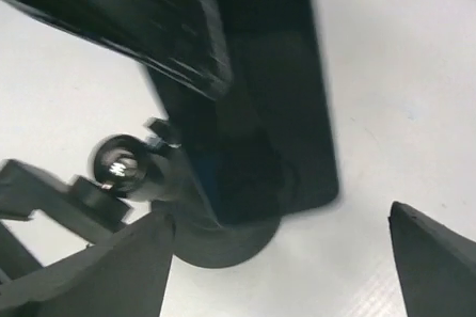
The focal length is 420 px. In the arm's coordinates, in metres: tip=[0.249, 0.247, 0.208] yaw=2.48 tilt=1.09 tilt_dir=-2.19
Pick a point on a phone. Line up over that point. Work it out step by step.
Phone: at (256, 144)
Spot straight below the gripper: (302, 235)
Gap right in the picture ~ -0.014 m
Gap up in the picture ~ 0.035 m
Picture right, in the arm's axes = (cos(yaw), sin(yaw)) = (cos(2.48), sin(2.48)) = (-0.789, 0.614)
Picture up, in the arm's axes = (-sin(yaw), cos(yaw)) = (-0.614, -0.789)
Move = gap right * picture right + gap up * picture up = -0.014 * (-0.789, 0.614) + 0.035 * (-0.614, -0.789) = (-0.010, -0.036) m
Target = tip + move = (0.249, 0.247) + (-0.010, -0.036) = (0.239, 0.211) m
Distance to move = sqrt((-0.010)**2 + (-0.036)**2) = 0.037 m
Lined up to begin with (within 0.02 m)? 0.037 >= 0.02, so no
